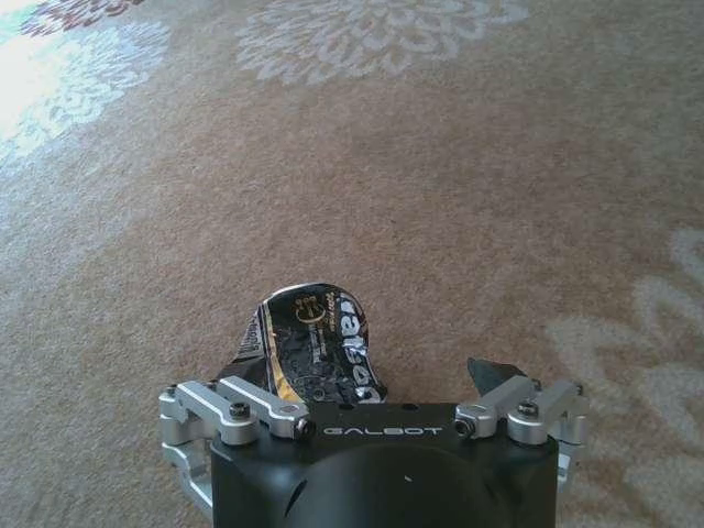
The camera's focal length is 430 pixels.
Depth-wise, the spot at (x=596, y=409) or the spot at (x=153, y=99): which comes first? spot at (x=596, y=409)
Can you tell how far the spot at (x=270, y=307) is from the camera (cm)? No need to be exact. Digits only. 24
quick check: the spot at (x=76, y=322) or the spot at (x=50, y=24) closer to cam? spot at (x=76, y=322)
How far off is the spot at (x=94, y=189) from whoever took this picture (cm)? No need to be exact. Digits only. 49
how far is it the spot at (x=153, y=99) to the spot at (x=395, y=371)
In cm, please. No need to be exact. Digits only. 54
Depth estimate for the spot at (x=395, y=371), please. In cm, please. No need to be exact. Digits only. 26
